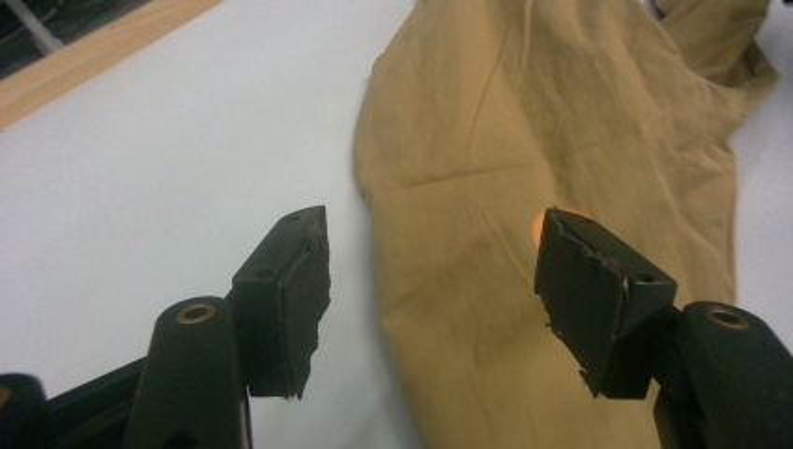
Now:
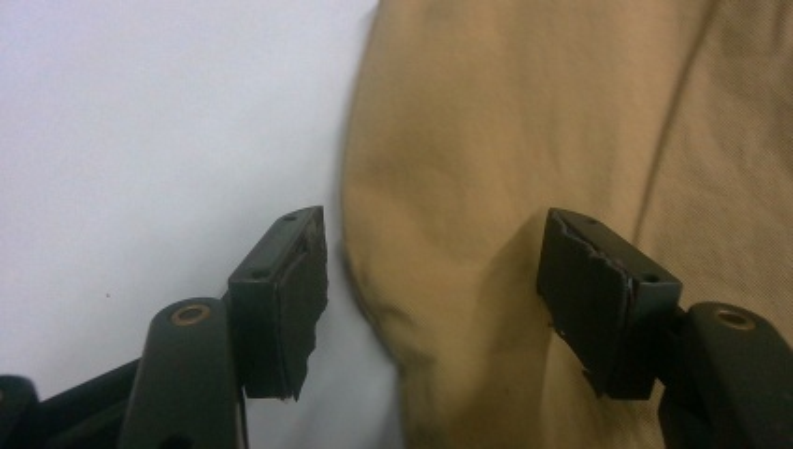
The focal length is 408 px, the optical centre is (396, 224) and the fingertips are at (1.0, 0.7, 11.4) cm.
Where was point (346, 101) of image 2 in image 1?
[358, 110]
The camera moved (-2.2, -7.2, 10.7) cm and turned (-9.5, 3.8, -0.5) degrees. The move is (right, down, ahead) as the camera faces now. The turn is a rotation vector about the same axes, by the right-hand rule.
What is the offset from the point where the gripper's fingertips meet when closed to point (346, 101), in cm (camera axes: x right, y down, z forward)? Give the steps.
In image 1: (358, 110)
Lens distortion: small
With the camera's turn undone = (358, 110) rotated by (9.5, -3.8, 0.5) degrees = (328, 31)
Shift in y = 31 - 101 = -70 px
Pixels from centre = 31 - 224 = -193 px
Depth = (focal length * move down - pixels from centre * move ahead) / shift = (408 * (-7.2) - (-193) * 10.7) / (-70) = (-2937.6 - (-2065.1)) / (-70) = -872.5 / (-70) = 12.5 cm
Right of the camera = (x - centre x) * depth / focal length = (346 - 396) * 12.5 / 408 = -1.5 cm
Down from the camera = (y - centre y) * depth / focal length = (101 - 224) * 12.5 / 408 = -3.8 cm
From the fingertips = (right, down, depth) - fingertips = (-1.5, -3.8, 12.5) - (1.0, 0.7, 11.4) = (-2.5, -4.5, 1.1) cm
Would the fingertips close on that exact spot? no
